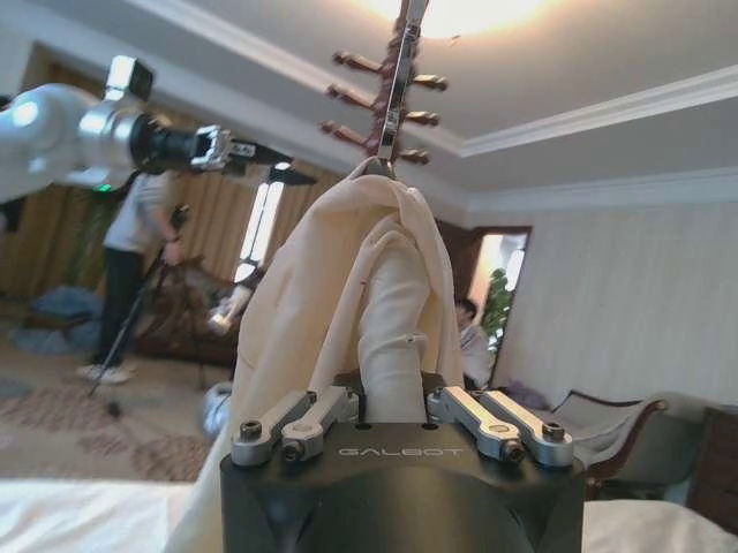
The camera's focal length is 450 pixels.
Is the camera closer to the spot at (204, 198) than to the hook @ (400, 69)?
no
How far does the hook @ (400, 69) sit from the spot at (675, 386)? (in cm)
317.5 centimetres
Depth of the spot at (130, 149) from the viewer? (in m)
0.477 metres
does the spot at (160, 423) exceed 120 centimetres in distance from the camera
yes
